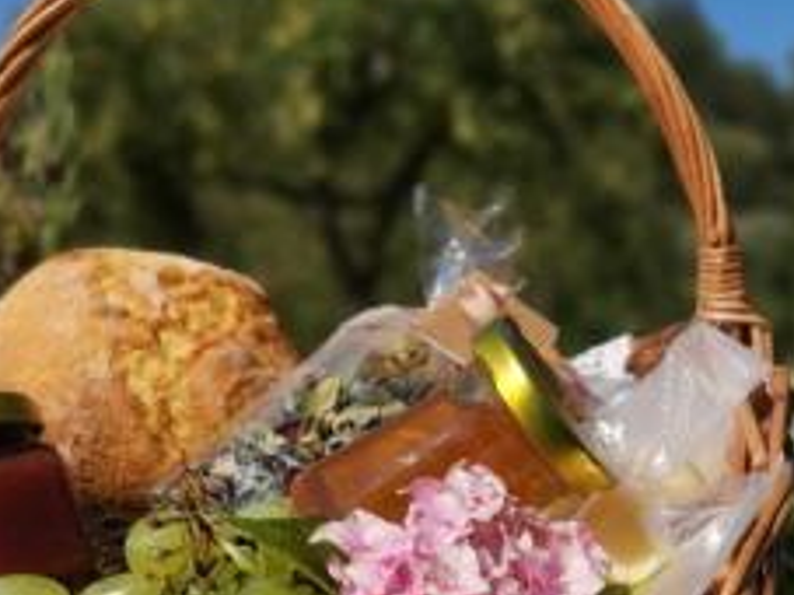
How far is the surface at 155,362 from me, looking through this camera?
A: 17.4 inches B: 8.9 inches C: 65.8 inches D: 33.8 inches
D
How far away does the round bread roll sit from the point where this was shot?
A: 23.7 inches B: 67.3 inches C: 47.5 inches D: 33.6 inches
D
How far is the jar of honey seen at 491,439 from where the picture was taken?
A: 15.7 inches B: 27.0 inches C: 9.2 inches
B
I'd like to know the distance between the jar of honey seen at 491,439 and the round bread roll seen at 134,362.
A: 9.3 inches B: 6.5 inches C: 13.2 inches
A
